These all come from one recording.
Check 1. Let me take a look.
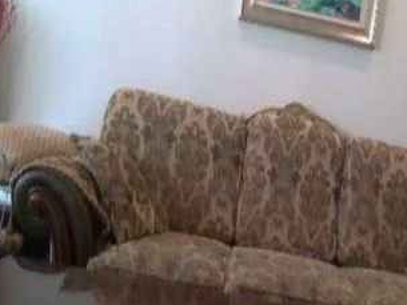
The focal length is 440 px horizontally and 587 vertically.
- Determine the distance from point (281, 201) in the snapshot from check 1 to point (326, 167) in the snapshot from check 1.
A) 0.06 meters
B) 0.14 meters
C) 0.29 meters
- C) 0.29 meters
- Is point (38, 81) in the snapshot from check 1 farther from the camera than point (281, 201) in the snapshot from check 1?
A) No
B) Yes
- B) Yes
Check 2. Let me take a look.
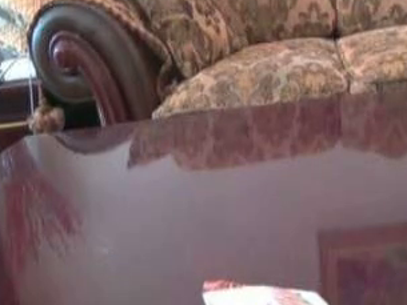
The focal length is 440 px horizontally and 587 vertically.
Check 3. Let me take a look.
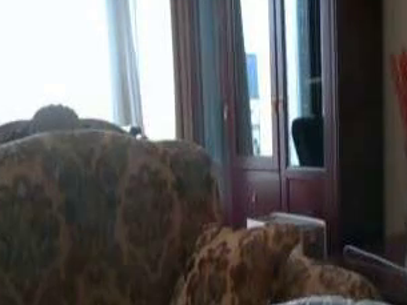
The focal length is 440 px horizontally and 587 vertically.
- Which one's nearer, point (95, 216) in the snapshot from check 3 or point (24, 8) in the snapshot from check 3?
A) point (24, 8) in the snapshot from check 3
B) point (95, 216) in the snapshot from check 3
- B) point (95, 216) in the snapshot from check 3
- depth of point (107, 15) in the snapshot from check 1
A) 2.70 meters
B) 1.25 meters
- A) 2.70 meters
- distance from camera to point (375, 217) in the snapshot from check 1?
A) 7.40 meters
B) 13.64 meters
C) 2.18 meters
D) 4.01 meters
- C) 2.18 meters
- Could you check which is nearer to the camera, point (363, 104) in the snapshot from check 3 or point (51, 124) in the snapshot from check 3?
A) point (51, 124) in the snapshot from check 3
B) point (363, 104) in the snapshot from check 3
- A) point (51, 124) in the snapshot from check 3
